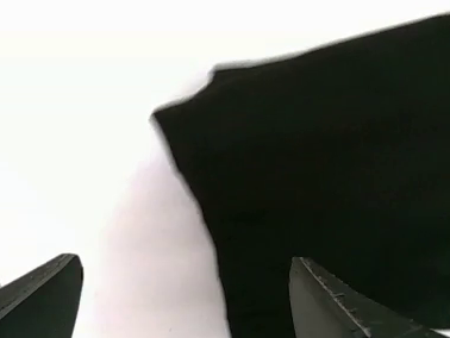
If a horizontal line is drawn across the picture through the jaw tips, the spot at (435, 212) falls above it.
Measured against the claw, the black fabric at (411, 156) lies right.
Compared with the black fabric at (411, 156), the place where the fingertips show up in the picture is lower.
